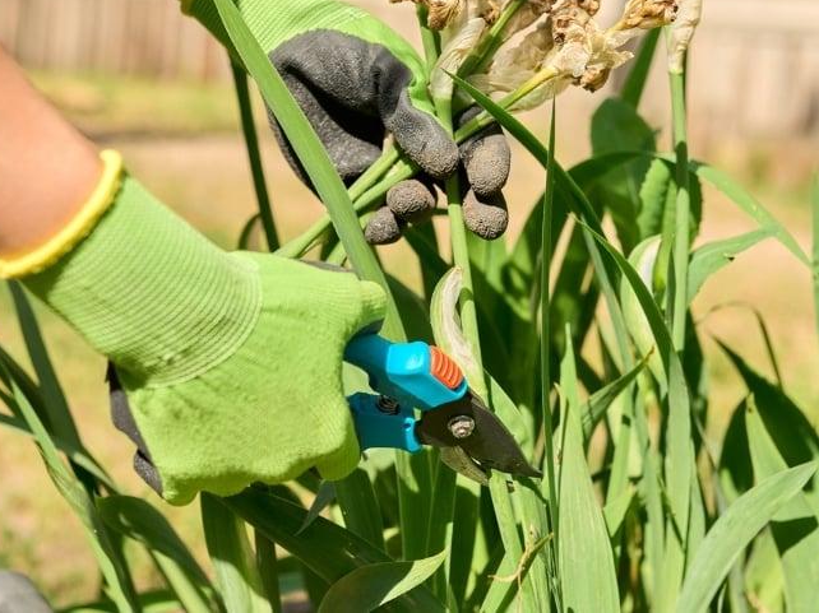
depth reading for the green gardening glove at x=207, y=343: 1003 mm
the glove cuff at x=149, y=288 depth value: 975 mm
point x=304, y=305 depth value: 1022 mm
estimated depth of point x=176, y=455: 1032 mm
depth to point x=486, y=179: 1140 mm
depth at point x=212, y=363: 1007 mm
